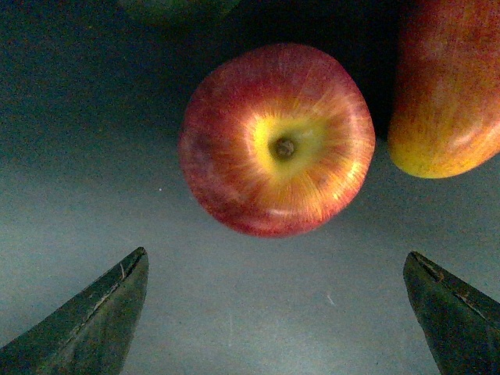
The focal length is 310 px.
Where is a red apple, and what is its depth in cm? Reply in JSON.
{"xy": [276, 144], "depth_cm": 11.4}
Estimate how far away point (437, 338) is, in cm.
8.5
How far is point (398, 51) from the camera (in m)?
0.15
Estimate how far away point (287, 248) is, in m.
0.18
